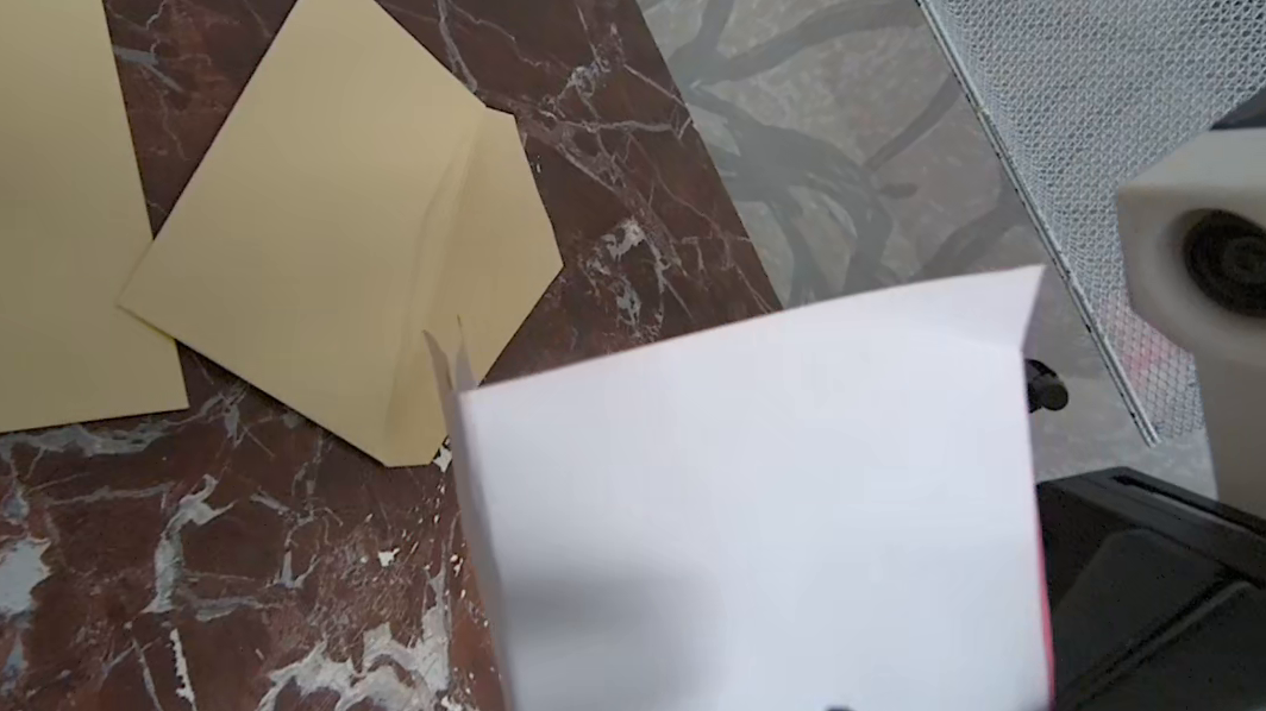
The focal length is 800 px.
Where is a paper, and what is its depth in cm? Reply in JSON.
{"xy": [356, 232], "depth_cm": 34.8}
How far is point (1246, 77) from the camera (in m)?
0.518
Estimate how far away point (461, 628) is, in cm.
31.1
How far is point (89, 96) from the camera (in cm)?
28.0
